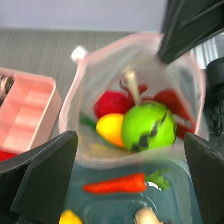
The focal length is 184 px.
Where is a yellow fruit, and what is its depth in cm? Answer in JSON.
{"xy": [109, 128], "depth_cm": 30.5}
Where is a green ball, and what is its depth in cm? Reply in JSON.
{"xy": [148, 126], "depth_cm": 23.3}
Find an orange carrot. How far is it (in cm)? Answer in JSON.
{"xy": [122, 183], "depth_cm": 40.2}
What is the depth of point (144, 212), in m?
0.373
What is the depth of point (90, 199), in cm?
41.6
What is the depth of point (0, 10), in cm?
61.6
